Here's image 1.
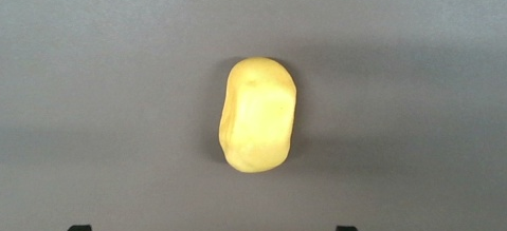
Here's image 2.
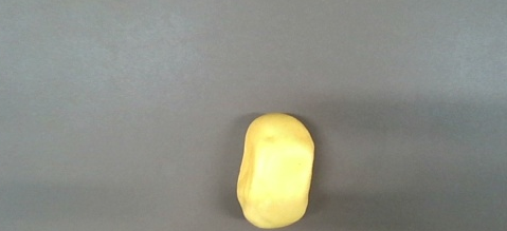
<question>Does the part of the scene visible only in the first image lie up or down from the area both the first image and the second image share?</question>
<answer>down</answer>
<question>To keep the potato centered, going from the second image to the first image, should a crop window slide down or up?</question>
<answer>up</answer>
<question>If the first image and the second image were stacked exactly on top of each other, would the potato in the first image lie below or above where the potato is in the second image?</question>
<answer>above</answer>
